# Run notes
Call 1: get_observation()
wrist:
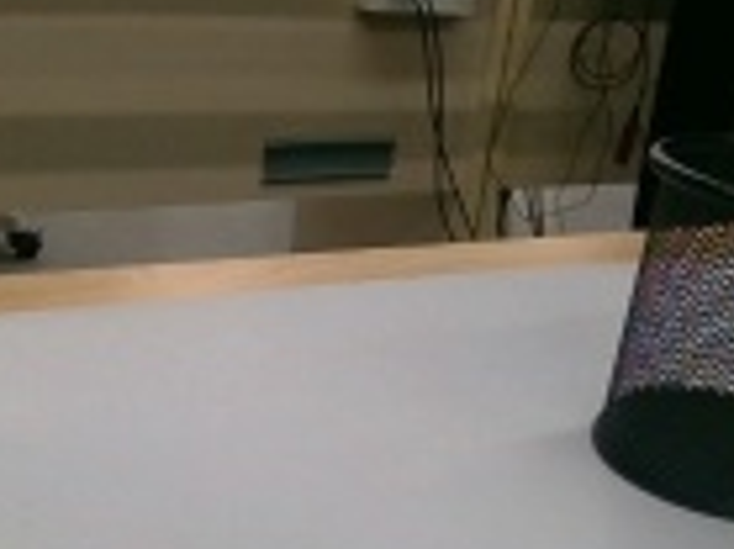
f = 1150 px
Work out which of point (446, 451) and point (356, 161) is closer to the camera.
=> point (446, 451)
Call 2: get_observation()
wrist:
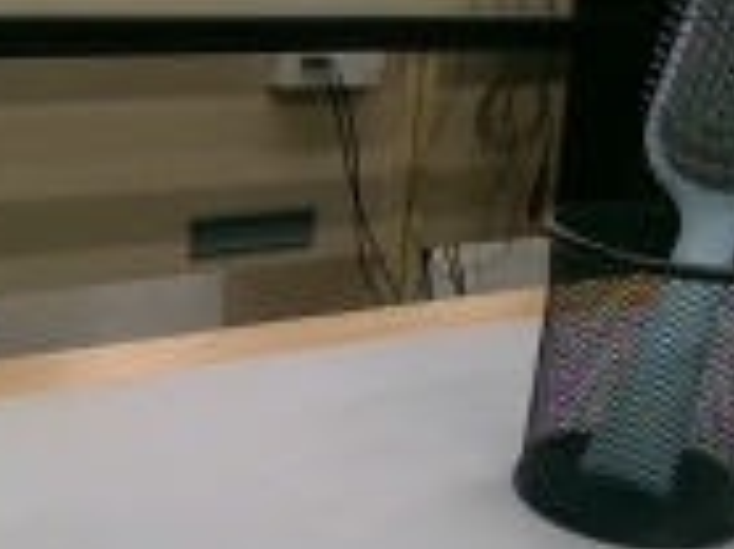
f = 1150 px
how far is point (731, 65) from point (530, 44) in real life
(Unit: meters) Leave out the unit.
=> 1.137
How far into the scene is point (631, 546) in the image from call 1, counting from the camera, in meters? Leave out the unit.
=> 0.332
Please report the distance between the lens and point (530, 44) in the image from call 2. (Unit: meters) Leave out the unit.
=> 1.533
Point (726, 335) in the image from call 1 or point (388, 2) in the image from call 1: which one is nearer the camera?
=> point (726, 335) in the image from call 1
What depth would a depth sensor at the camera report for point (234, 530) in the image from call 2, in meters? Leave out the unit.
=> 0.371
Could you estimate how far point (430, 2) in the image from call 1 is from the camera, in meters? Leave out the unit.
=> 1.646
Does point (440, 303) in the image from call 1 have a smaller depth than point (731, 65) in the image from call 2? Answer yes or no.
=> No
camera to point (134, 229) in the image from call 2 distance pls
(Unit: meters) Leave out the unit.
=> 1.614
